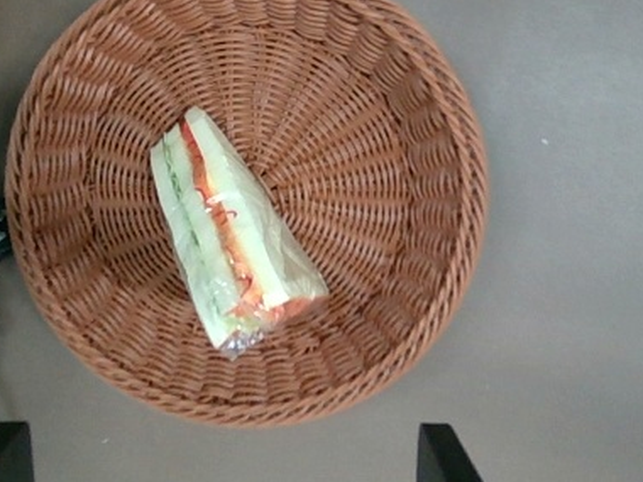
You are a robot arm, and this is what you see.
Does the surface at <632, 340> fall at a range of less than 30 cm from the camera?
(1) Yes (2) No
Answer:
(2) No
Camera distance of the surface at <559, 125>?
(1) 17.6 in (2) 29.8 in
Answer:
(1) 17.6 in
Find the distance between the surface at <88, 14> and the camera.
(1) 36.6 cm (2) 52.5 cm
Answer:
(1) 36.6 cm
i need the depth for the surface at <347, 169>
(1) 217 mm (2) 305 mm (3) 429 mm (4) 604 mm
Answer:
(3) 429 mm
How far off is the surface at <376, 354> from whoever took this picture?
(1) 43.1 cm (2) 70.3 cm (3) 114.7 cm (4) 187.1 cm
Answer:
(1) 43.1 cm
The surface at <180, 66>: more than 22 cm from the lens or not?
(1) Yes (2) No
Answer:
(1) Yes
